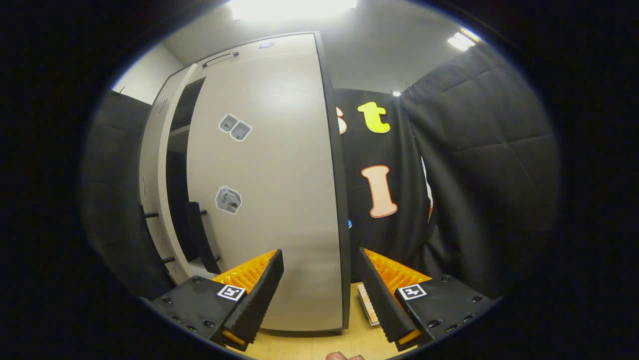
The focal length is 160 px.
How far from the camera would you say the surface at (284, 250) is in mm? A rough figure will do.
219 mm
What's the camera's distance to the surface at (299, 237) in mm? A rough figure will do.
221 mm
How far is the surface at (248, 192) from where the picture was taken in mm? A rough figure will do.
210 mm
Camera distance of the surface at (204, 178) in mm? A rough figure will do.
197 mm
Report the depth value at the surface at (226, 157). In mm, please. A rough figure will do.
204 mm
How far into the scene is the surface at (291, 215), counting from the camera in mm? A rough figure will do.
219 mm
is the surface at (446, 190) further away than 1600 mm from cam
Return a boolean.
false
